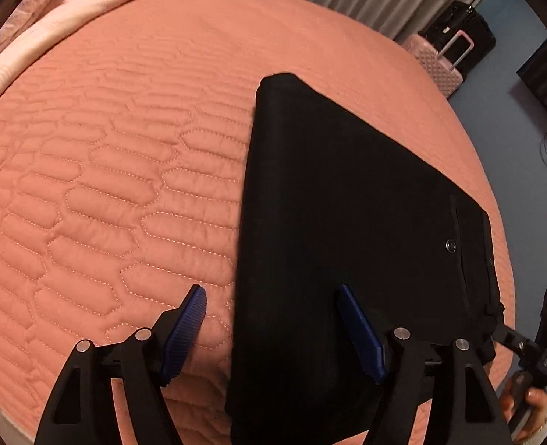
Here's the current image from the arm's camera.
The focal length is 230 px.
direct distance the salmon quilted bed at pixel (106, 203)–the black pants at pixel (345, 240) - 162 mm
direct distance the metal button at pixel (450, 246)–the point at (115, 351) - 282 mm
direct distance the point at (205, 179)–the point at (382, 232) - 137 mm
direct distance the point at (300, 205)–the point at (327, 290) - 55 mm
direct distance the point at (306, 408)–the point at (181, 385) - 71 mm
lens-to-metal button at pixel (450, 246) distance - 190 mm
